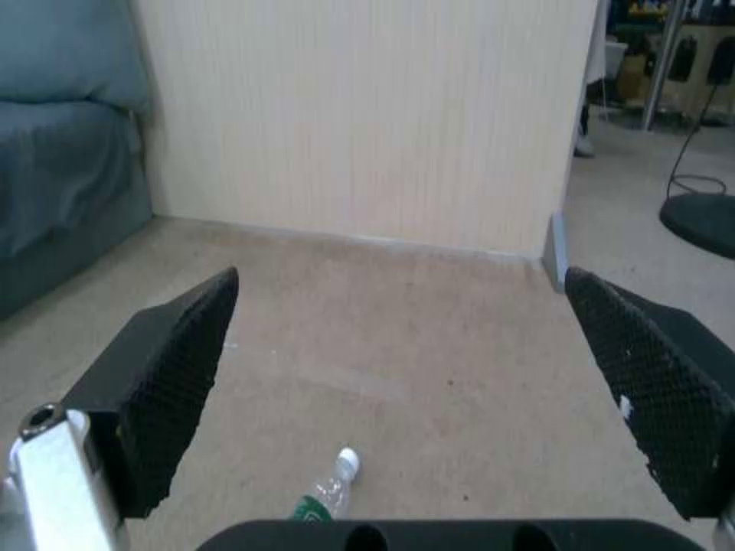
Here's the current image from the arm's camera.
which one closer to camera, the spot at <556, 257> or the spot at <364, 510>?
A: the spot at <364, 510>
B: the spot at <556, 257>
A
How much distance separates the camera from the spot at <93, 323>?
A: 81.3 centimetres
B: 57.4 centimetres
C: 28.5 centimetres
D: 40.4 centimetres
A
What's the camera's distance to the spot at <396, 406>?
A: 17.5 centimetres
B: 27.1 centimetres
C: 64.9 centimetres
D: 41.9 centimetres
C
